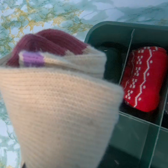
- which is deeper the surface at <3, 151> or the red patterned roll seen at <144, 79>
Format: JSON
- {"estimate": "surface at <3, 151>"}
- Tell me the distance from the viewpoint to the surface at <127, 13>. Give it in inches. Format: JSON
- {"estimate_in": 12.6}
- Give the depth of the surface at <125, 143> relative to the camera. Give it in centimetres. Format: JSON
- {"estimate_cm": 27.3}
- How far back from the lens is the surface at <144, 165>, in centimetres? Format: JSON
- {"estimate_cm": 23.2}
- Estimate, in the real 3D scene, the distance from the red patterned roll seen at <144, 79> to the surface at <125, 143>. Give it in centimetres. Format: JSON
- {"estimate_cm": 11.1}
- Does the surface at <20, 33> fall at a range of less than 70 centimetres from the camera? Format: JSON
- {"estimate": true}
